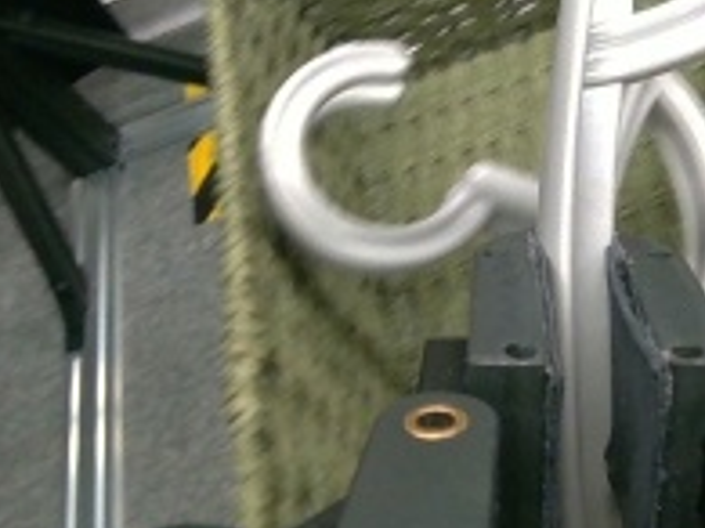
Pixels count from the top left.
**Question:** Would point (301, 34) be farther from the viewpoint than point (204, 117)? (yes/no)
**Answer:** no

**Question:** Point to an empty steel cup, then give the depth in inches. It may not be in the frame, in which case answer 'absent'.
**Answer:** absent

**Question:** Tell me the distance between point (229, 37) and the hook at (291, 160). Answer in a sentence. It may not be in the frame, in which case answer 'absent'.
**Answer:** The distance is about 1.6 inches.

